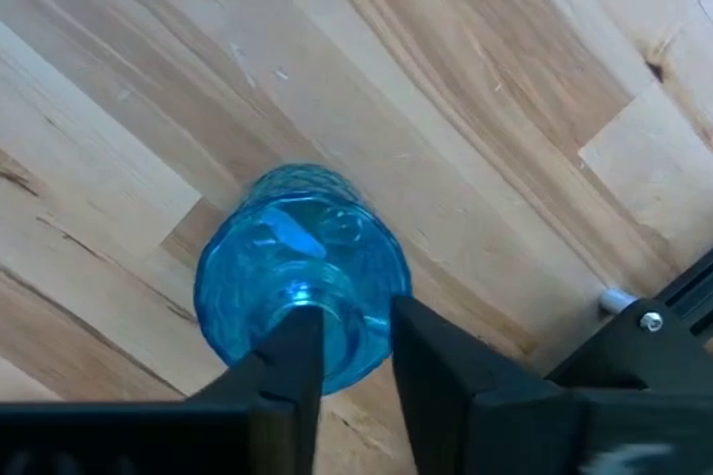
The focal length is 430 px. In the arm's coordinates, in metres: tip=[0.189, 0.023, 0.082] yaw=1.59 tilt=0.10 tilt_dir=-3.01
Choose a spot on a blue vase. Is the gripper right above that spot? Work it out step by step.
Blue vase: at (283, 250)
Going straight down, the gripper lands at: (358, 308)
Error right in the picture ≈ -0.020 m
Error up in the picture ≈ 0.012 m
Picture right, in the arm's axes = (cos(yaw), sin(yaw)) = (cos(1.59), sin(1.59)) = (-0.019, 1.000)
Picture up, in the arm's axes = (-sin(yaw), cos(yaw)) = (-1.000, -0.019)
Move = error right · picture right + error up · picture up = -0.020 · (-0.019, 1.000) + 0.012 · (-1.000, -0.019) = (-0.012, -0.020) m
Goal = tip + move = (0.189, 0.023) + (-0.012, -0.020) = (0.177, 0.003) m
Distance to move = √((-0.012)² + (-0.020)²) = 0.023 m
Lined up (within 0.02 m)? 0.023 ≥ 0.02, so no
